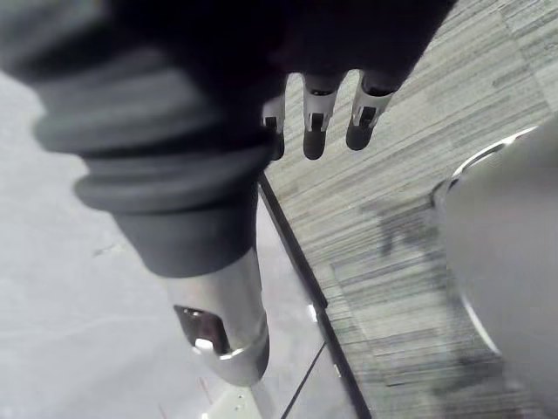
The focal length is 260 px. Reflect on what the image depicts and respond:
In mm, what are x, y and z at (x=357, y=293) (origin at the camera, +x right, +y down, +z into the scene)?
(207, 180, 633)

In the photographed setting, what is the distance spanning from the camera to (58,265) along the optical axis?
0.867ft

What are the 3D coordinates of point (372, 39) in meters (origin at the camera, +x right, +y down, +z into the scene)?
(0.025, -0.045, 0.066)

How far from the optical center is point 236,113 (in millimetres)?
47

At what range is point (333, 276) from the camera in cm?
65.6

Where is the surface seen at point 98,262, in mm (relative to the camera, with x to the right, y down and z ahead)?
(-195, 49, 296)

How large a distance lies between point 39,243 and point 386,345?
670mm

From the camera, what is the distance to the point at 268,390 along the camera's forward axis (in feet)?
1.391

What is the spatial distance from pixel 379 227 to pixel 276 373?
1.196 feet

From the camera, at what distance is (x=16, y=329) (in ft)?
0.720

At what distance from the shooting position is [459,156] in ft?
1.648

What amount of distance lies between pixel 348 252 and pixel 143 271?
455mm

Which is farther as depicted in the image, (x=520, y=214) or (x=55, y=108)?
(x=520, y=214)

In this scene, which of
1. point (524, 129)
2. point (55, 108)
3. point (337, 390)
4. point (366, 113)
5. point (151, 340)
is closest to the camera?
point (55, 108)

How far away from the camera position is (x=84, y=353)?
252mm

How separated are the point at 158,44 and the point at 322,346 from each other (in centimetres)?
67.9

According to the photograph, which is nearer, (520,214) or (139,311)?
(520,214)

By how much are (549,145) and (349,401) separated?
682mm

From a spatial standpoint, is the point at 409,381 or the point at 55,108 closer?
the point at 55,108

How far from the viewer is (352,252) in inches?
24.61

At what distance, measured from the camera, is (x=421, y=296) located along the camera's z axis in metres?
0.567

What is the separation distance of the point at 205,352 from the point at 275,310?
1.590 ft

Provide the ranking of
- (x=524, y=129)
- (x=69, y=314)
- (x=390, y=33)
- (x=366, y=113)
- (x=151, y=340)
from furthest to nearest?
(x=524, y=129), (x=151, y=340), (x=69, y=314), (x=366, y=113), (x=390, y=33)
